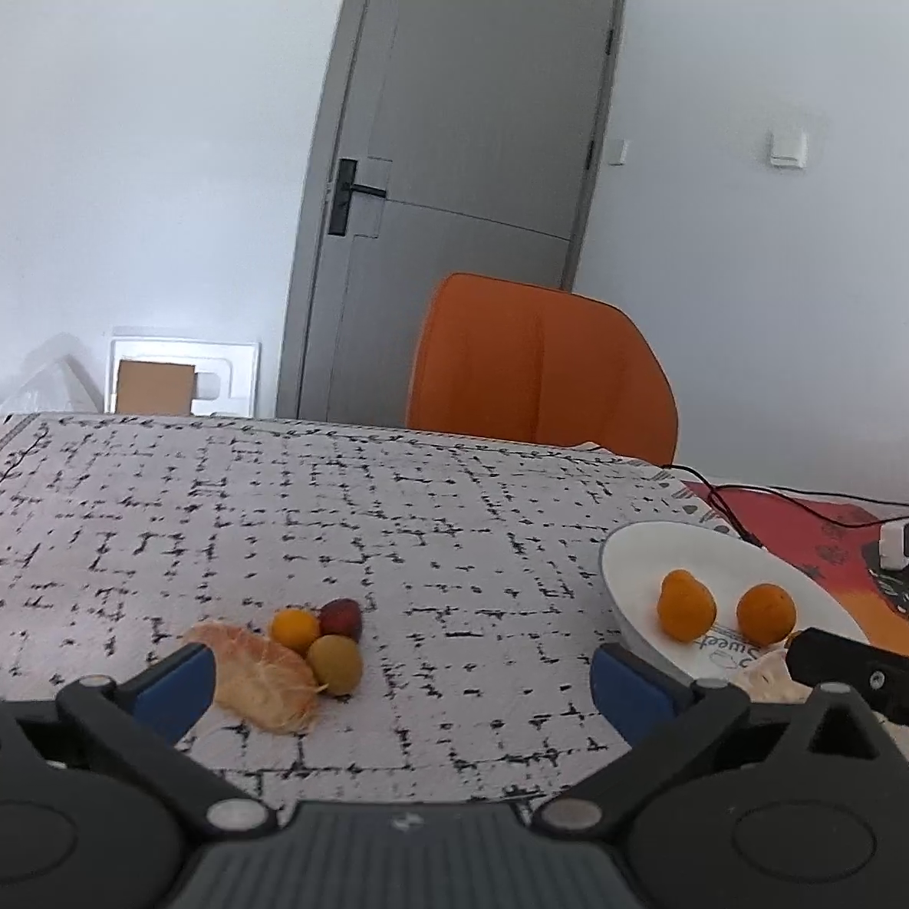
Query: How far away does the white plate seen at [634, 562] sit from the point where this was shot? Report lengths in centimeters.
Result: The white plate seen at [634, 562] sits about 34.2 centimeters away.
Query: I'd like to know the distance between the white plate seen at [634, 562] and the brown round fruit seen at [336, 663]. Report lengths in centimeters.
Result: Somewhere around 20.7 centimeters.
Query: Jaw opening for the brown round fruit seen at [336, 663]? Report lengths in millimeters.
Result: Close to 22 millimeters.
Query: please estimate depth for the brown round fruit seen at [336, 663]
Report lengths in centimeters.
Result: About 23.8 centimeters from the camera.
